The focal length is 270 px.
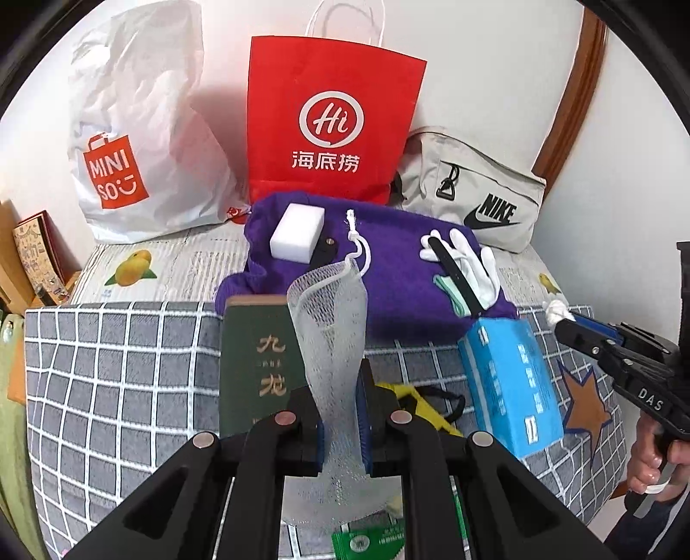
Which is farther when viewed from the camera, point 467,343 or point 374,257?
point 374,257

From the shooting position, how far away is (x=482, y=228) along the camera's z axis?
1.371 ft

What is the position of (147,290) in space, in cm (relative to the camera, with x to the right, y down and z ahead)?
(-23.7, -1.1, 26.2)

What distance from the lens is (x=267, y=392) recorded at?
16.9 centimetres

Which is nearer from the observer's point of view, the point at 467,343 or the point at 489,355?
the point at 489,355

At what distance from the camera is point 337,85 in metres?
0.252

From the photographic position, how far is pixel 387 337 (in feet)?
0.923

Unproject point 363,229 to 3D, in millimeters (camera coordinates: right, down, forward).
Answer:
(34, -106, 391)

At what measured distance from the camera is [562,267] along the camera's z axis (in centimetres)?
53.4

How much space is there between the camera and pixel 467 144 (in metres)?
0.354

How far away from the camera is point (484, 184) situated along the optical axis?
37.8 centimetres

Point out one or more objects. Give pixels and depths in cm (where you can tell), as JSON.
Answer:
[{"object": "white Miniso bag", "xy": [138, 142], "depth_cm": 18.1}, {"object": "grey checked blanket", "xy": [108, 366]}, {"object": "white mesh net pouch", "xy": [330, 319]}, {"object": "dark green box", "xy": [255, 362], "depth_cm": 18.0}, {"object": "beige Nike bag", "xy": [475, 194], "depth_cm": 38.4}, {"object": "green sachet", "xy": [367, 539]}]

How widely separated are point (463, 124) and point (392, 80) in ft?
0.911

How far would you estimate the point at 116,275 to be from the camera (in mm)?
263

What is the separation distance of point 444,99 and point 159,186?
51.4 cm

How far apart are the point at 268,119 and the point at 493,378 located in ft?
1.325

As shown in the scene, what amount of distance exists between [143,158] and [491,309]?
18.32 inches

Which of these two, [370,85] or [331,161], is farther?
[331,161]
